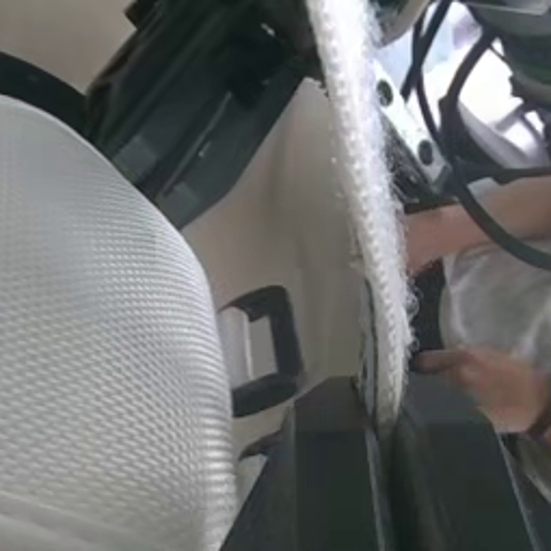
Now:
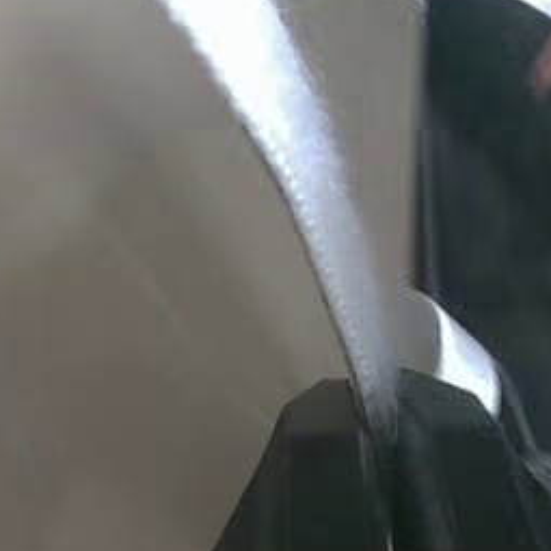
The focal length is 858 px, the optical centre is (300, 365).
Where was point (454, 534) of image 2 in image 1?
on the gripper
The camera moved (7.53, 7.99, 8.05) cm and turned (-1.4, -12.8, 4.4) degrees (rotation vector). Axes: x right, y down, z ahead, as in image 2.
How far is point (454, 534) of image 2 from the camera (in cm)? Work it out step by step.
In image 1: it moves with the camera, so can't triangulate
Estimated depth ≈ 6.6 cm
